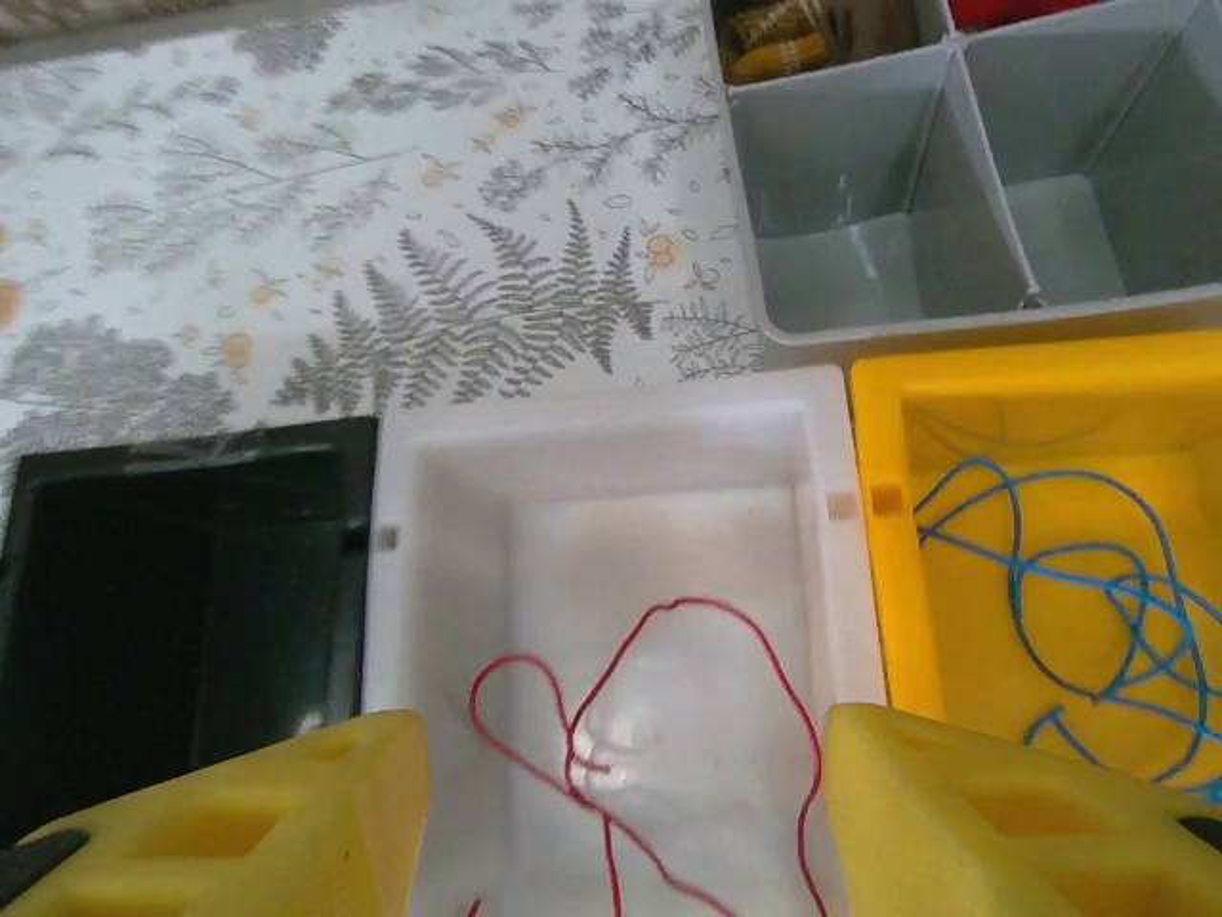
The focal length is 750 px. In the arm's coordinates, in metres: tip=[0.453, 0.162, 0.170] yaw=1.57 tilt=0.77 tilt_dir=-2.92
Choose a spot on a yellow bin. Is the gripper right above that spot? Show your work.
Yellow bin: pixel (1127, 409)
Going straight down, the gripper lands at: (723, 714)
Gap right in the image ≈ 0.108 m
Gap up in the image ≈ 0.070 m
Image right, in the arm's axes = (cos(yaw), sin(yaw)) = (cos(1.57), sin(1.57)) = (0.001, 1.000)
Image up, in the arm's axes = (-sin(yaw), cos(yaw)) = (-1.000, 0.001)
Move = gap right × image right + gap up × image up = 0.108 × (0.001, 1.000) + 0.070 × (-1.000, 0.001) = (-0.070, 0.108) m
Goal = tip + move = (0.453, 0.162) + (-0.070, 0.108) = (0.383, 0.270) m
Length of the move = √((-0.070)² + 0.108²) = 0.129 m
Lined up (within 0.02 m)? 0.129 ≥ 0.02, so no
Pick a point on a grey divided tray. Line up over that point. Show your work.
Grey divided tray: pixel (965, 186)
Going straight down, the gripper lands at: (723, 714)
Gap right in the image ≈ 0.079 m
Gap up in the image ≈ 0.135 m
Image right, in the arm's axes = (cos(yaw), sin(yaw)) = (cos(1.57), sin(1.57)) = (0.001, 1.000)
Image up, in the arm's axes = (-sin(yaw), cos(yaw)) = (-1.000, 0.001)
Move = gap right × image right + gap up × image up = 0.079 × (0.001, 1.000) + 0.135 × (-1.000, 0.001) = (-0.135, 0.079) m
Goal = tip + move = (0.453, 0.162) + (-0.135, 0.079) = (0.318, 0.241) m
Length of the move = √((-0.135)² + 0.079²) = 0.156 m
Lined up before moving (within 0.02 m)? 0.156 ≥ 0.02, so no
